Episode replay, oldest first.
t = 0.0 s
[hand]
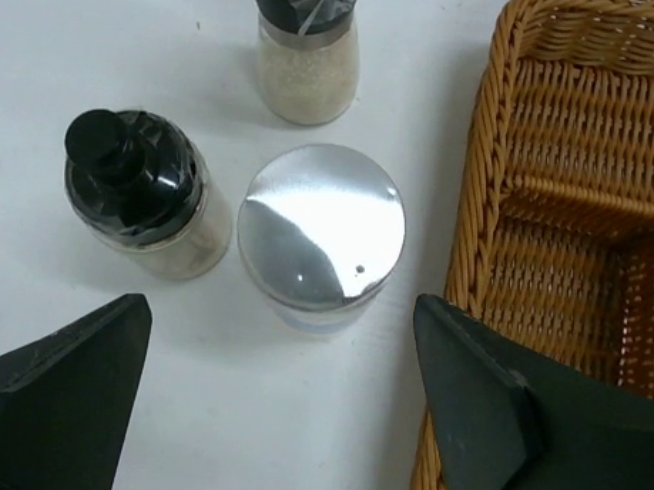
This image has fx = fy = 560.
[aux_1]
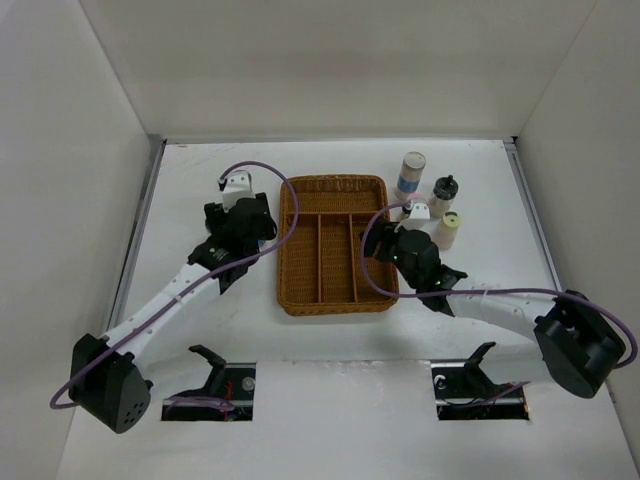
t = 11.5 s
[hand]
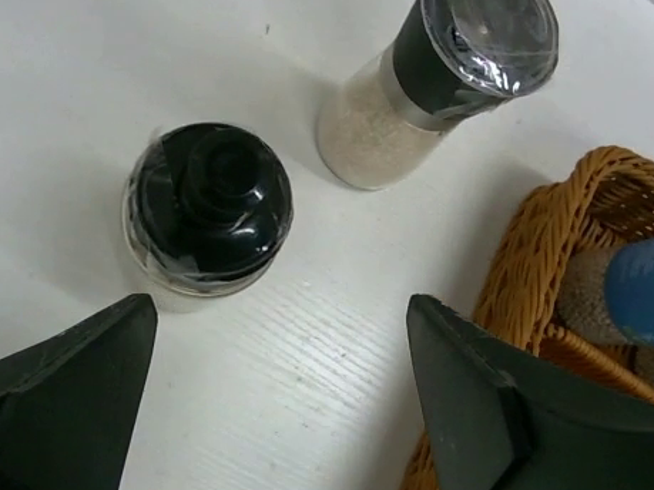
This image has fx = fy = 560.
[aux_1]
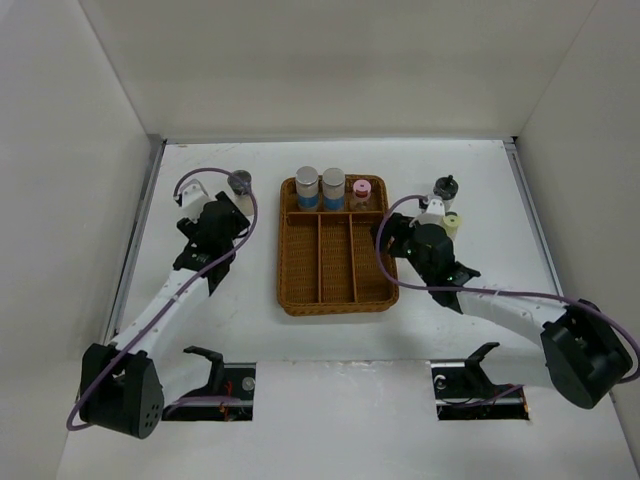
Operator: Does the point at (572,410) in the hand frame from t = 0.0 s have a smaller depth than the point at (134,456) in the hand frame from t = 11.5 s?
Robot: yes
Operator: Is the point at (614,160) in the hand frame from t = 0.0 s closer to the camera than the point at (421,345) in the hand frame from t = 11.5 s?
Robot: no
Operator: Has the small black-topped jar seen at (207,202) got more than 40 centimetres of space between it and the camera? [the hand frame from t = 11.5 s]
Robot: no
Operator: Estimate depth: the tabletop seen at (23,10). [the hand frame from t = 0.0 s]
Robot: roughly 37.5 centimetres
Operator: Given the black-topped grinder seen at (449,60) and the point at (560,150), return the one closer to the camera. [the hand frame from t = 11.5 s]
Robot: the black-topped grinder seen at (449,60)
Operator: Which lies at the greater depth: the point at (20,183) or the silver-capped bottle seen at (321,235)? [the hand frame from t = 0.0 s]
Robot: the point at (20,183)
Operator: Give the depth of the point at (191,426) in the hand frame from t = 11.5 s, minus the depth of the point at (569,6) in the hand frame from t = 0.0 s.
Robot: -4.1 centimetres
